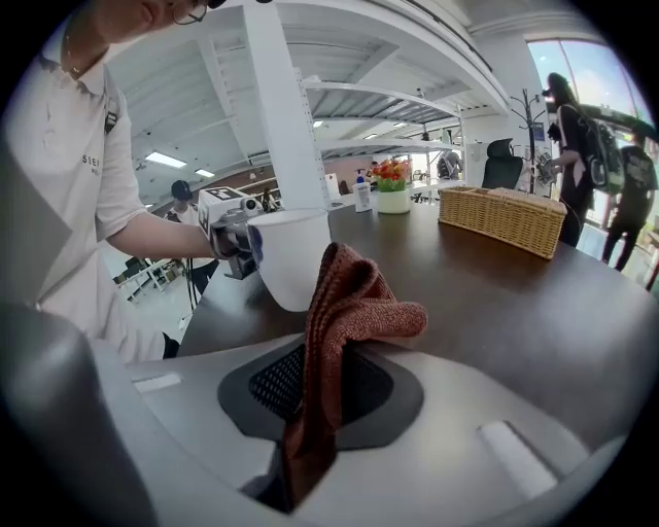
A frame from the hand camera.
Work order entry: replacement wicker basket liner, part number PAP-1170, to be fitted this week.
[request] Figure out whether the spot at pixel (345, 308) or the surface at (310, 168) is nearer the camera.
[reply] spot at pixel (345, 308)
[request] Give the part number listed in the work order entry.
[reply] PAP-1170
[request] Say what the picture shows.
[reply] A gripper holds a reddish-brown cloth over a dark table with a white container, a wicker basket and a pot of flowers, while people stand around a bright indoor space.
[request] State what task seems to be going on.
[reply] Someone seems to be using a hand-held gripper to hold a white cup-like container while another gripper holds a brown cloth, perhaps to wipe it.
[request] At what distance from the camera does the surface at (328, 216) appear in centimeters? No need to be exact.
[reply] 68
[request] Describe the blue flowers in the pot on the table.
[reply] The flowers in the pot are red and orange, not blue.
